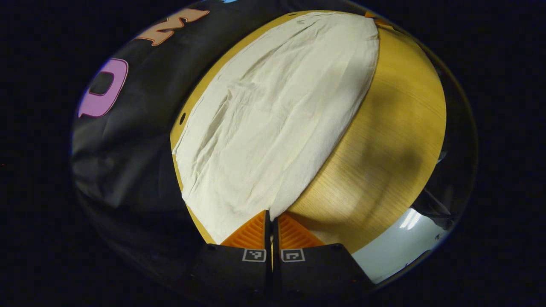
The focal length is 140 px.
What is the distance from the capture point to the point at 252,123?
180 mm

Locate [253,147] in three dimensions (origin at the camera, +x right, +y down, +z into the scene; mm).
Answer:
(-25, -13, 172)

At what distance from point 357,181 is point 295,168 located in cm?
6.1

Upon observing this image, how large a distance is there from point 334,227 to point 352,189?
46mm

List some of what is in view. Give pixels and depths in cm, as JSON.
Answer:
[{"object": "wooden table", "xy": [384, 140], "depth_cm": 8.9}, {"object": "trousers", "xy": [273, 119], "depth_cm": 16.0}]

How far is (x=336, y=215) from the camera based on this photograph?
0.10 meters

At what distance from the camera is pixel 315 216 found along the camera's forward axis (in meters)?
0.12

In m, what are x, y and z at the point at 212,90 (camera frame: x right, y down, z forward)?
(-0.157, -0.197, 0.294)

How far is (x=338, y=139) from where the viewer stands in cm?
11.5

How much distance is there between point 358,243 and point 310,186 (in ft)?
0.28

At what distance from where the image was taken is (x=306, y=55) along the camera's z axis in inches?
5.57

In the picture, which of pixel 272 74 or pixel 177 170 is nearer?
pixel 272 74

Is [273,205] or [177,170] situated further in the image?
[177,170]

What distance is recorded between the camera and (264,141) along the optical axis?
163 mm

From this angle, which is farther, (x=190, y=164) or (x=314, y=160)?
(x=190, y=164)

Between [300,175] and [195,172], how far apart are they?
0.764 ft

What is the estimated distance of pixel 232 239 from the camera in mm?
81

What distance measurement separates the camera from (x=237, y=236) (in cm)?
8.6
